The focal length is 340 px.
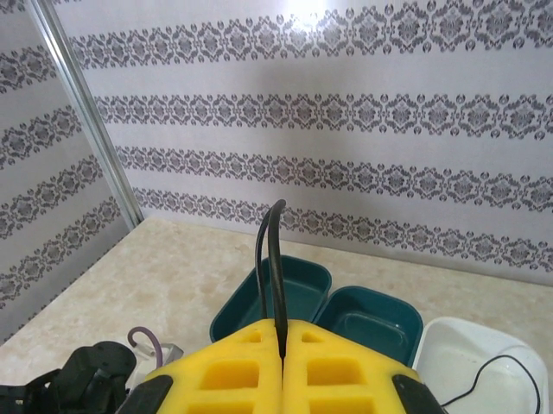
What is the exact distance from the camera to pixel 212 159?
0.817 m

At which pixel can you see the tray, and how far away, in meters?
(482, 360), 0.552 meters

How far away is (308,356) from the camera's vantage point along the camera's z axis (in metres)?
0.071

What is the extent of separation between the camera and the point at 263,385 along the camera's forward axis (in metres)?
0.061

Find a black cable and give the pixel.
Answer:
(276, 250)

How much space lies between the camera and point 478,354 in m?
0.556

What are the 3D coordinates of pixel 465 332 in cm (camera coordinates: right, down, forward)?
(31.0, 20.1, 55.3)

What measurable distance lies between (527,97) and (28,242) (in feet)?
3.358

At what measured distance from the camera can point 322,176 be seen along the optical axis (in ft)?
2.380

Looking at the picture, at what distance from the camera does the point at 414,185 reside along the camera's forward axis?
65.5 cm

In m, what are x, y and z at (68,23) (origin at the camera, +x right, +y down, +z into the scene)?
(-0.466, -0.419, 0.752)

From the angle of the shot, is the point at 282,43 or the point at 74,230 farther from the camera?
the point at 74,230

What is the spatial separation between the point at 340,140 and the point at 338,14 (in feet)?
0.713

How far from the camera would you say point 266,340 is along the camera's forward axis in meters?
0.079

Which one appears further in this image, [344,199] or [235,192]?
[235,192]

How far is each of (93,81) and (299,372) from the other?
0.947 meters

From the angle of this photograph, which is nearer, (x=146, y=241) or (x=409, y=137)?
(x=409, y=137)

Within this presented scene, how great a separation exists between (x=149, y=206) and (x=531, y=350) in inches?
37.16

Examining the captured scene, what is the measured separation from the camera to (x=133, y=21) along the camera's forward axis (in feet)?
2.263
